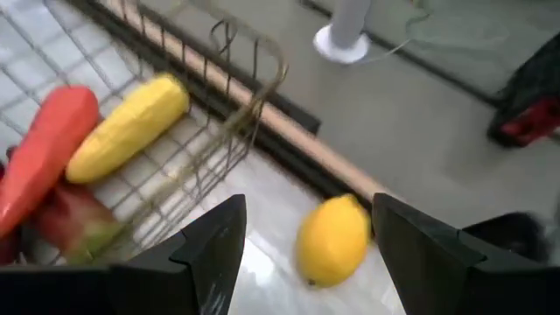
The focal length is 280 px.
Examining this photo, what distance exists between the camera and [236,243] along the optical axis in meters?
0.090

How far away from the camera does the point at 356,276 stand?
0.244 meters

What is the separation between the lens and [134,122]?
25.0 centimetres

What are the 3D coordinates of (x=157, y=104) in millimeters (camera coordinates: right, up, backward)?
(-115, 50, -258)

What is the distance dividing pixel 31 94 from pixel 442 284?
15.94 inches

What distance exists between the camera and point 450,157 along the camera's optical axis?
129.5 cm

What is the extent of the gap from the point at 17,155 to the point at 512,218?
0.420 metres

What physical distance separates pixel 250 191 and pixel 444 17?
2.092 meters

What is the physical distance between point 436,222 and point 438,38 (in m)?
2.001

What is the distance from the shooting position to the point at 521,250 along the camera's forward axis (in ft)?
0.767

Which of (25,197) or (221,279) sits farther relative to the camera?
(25,197)

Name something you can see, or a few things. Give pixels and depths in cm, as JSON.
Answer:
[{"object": "lemon", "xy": [332, 241], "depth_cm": 21.0}]

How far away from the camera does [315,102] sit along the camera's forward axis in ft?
4.586

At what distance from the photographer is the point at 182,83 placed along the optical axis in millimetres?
316

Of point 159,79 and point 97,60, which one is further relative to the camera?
point 97,60

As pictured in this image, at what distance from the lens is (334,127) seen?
52.59 inches

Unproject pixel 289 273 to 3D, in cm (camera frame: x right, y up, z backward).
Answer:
(0.5, -9.7, -24.2)

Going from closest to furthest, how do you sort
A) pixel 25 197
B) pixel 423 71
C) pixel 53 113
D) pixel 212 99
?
pixel 25 197, pixel 53 113, pixel 212 99, pixel 423 71
